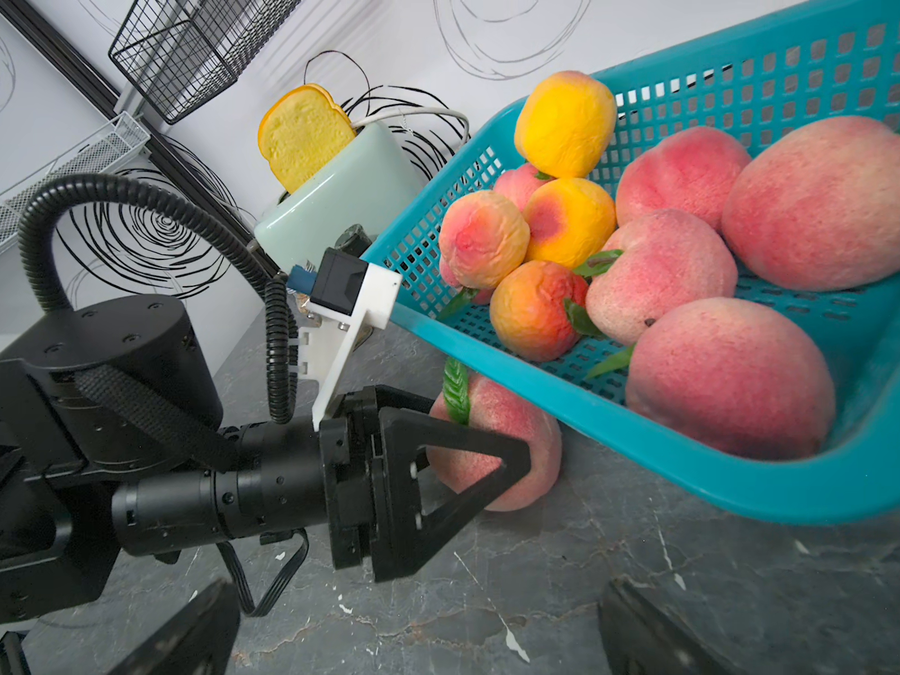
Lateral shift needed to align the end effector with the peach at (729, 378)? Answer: 0.117m right
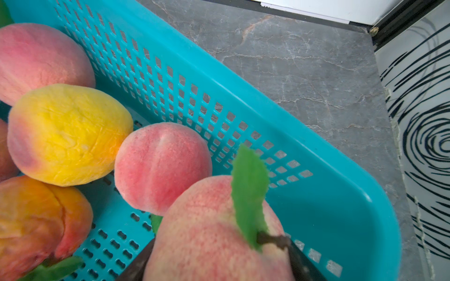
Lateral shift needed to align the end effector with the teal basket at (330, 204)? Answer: 0.073m right
